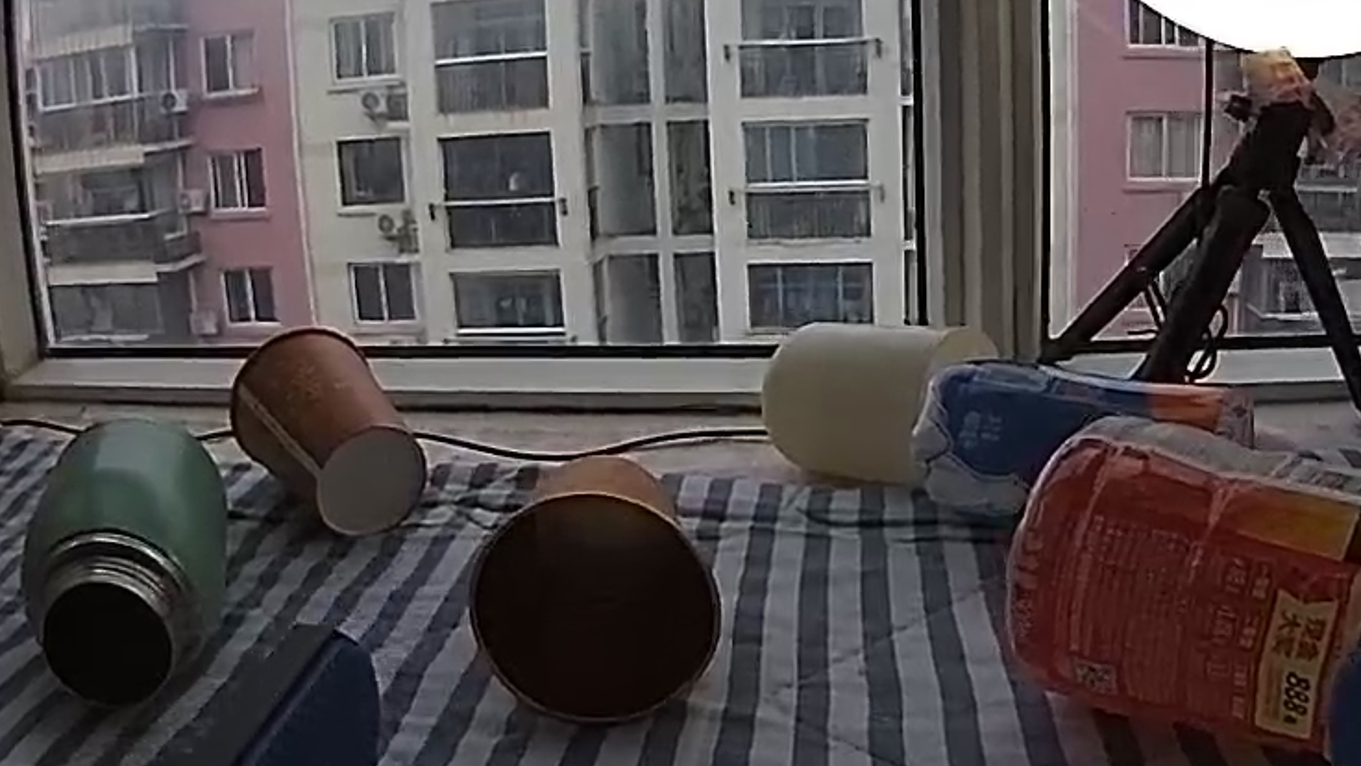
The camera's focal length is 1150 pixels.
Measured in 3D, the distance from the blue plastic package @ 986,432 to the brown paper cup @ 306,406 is 11.2 in.
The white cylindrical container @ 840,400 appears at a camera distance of 20.1 in.
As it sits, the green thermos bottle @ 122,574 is 2.6 in tall.
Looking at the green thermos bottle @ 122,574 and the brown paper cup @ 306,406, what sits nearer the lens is the green thermos bottle.
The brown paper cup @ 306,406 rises 2.8 in from the bed.
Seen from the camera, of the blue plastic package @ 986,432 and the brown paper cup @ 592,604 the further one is the blue plastic package.
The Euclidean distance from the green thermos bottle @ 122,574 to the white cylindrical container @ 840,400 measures 12.3 in.
